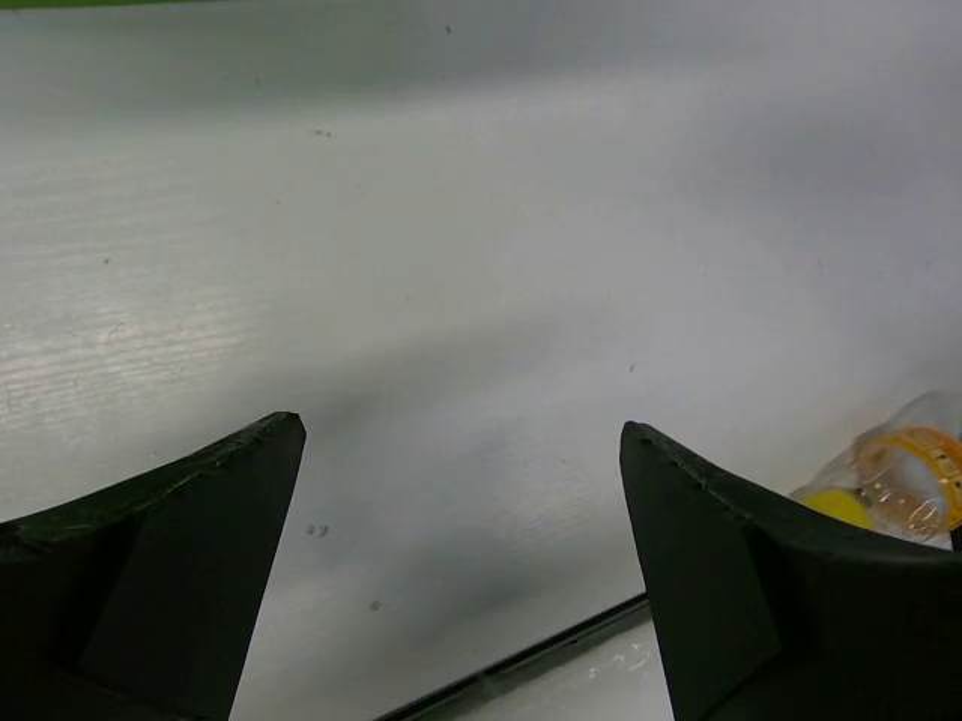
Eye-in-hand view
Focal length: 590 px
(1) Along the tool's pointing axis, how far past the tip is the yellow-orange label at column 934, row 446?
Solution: roughly 8.5 centimetres
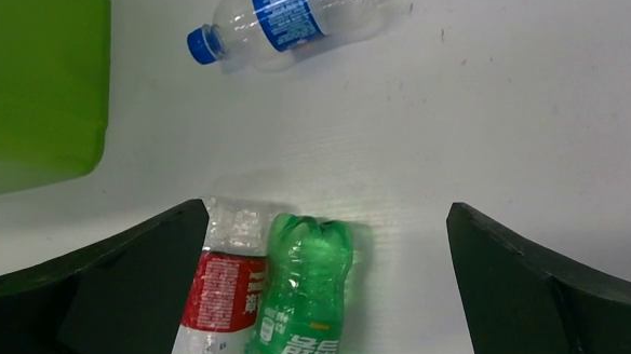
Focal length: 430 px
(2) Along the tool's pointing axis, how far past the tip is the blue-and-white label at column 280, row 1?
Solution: roughly 21.3 centimetres
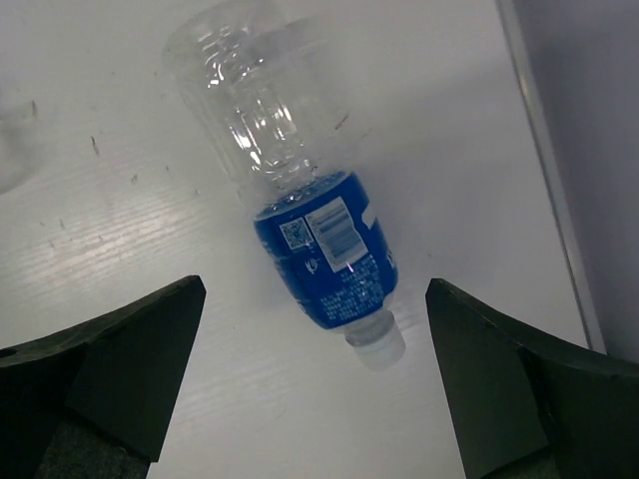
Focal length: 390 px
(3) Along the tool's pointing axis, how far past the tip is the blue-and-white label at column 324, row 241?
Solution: roughly 4.5 centimetres
